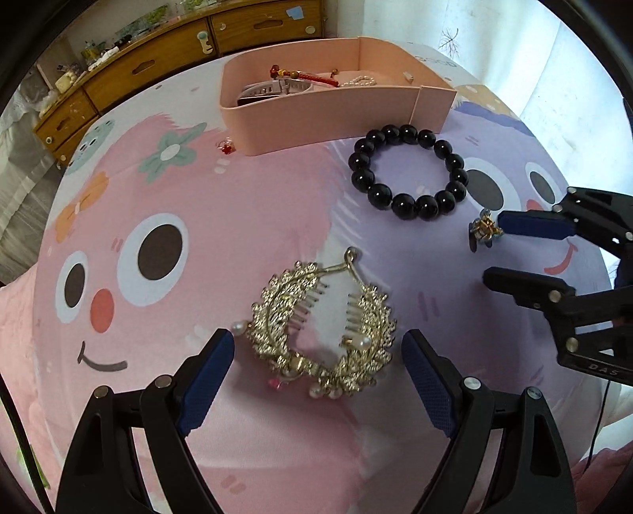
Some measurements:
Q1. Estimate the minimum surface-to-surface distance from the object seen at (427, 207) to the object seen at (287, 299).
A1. 1 in

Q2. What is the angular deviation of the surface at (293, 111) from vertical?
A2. 1 deg

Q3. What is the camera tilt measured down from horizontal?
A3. 68 deg

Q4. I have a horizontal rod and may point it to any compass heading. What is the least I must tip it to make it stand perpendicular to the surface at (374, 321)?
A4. 81 deg

